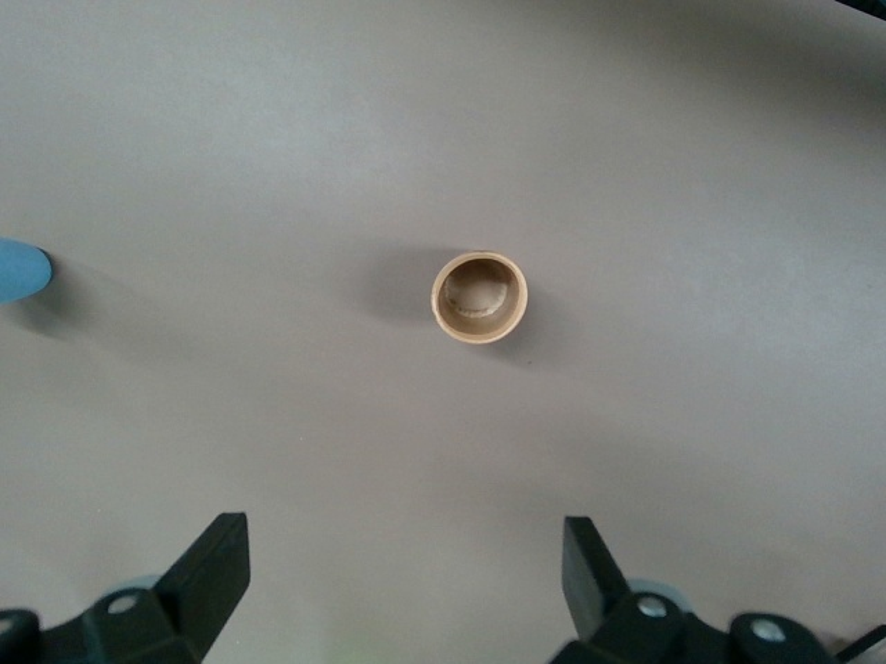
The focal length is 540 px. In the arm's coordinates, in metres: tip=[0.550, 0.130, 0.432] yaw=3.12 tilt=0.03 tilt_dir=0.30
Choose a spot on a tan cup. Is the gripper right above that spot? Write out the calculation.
Tan cup: at (481, 293)
Spot straight below the gripper: (445, 338)
Error right in the picture: about 0.038 m
Error up in the picture: about 0.050 m
Picture right, in the arm's axes = (cos(yaw), sin(yaw)) = (cos(3.12), sin(3.12)) = (-1.000, 0.022)
Picture up, in the arm's axes = (-sin(yaw), cos(yaw)) = (-0.022, -1.000)
Move = error right * picture right + error up * picture up = 0.038 * (-1.000, 0.022) + 0.050 * (-0.022, -1.000) = (-0.039, -0.049) m
Goal = tip + move = (0.550, 0.130) + (-0.039, -0.049) = (0.511, 0.081) m
Length of the move = sqrt((-0.039)^2 + (-0.049)^2) = 0.063 m
Lined up (within 0.02 m)? 0.063 >= 0.02, so no
